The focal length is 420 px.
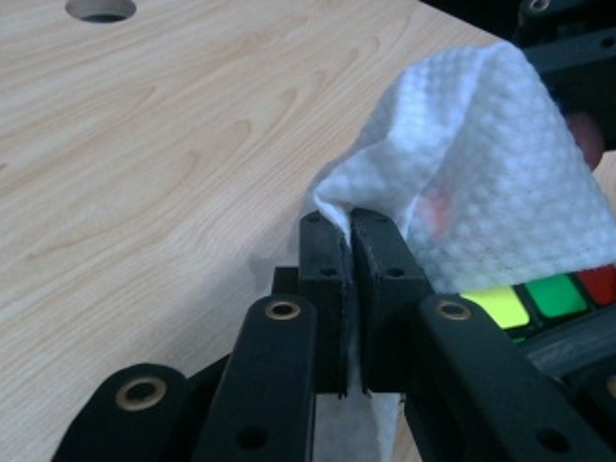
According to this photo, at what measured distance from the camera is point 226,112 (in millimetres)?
262

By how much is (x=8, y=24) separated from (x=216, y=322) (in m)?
0.269

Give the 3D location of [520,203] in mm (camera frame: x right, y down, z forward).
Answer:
(47, -6, 93)

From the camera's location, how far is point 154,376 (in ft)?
0.196

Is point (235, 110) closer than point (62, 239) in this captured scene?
No

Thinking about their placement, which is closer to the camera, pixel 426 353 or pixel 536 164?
pixel 426 353

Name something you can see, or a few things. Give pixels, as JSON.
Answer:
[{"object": "white wipe", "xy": [474, 181]}]

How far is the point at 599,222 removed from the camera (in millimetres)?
94

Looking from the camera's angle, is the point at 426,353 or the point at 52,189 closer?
the point at 426,353

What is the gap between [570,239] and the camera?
0.303ft

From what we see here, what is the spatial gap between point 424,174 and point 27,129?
0.225m

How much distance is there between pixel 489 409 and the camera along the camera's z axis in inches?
1.98

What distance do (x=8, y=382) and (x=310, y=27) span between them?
12.56 inches

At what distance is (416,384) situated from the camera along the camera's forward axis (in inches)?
2.91

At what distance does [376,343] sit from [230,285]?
0.118 metres

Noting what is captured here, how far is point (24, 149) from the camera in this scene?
8.52 inches

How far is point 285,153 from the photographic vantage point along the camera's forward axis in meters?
0.247

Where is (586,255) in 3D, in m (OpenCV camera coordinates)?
(0.062, 0.005, 0.093)
